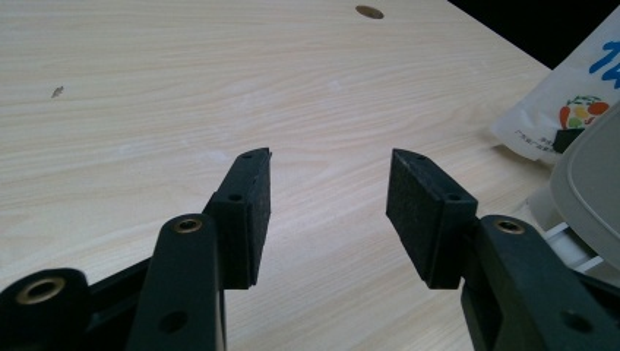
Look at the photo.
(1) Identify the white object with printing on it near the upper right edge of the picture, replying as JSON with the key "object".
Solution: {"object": "plastic bag"}
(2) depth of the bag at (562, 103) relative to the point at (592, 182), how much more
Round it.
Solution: 14 cm
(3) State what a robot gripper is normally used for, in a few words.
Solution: Grasping and moving objects
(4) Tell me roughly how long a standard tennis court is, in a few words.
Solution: About 24 metres
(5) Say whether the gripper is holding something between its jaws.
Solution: No, it's empty.
